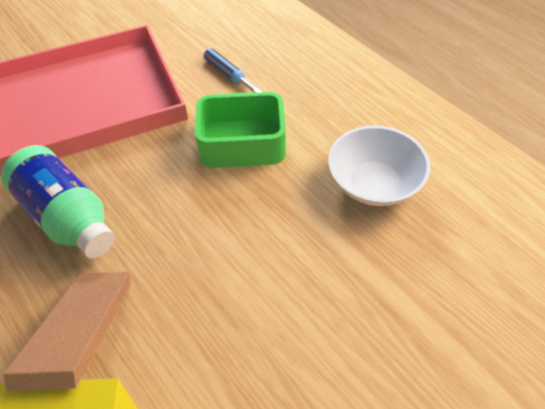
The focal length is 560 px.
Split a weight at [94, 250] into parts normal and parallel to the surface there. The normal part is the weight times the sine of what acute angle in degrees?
0

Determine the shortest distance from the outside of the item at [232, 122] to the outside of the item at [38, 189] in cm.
11.1

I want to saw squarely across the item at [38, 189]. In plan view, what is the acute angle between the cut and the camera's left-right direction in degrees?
43

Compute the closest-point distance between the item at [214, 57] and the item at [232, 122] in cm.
2.8

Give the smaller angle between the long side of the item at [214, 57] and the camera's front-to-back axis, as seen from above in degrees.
39

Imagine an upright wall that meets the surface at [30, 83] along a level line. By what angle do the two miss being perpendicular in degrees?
0

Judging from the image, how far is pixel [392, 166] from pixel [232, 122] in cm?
18.3

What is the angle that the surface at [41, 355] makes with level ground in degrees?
36

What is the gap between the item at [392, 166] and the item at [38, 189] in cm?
21.1

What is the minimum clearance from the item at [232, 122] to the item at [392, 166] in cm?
4.9

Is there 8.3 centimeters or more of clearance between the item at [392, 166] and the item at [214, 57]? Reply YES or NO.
YES.

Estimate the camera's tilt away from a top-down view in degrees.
37

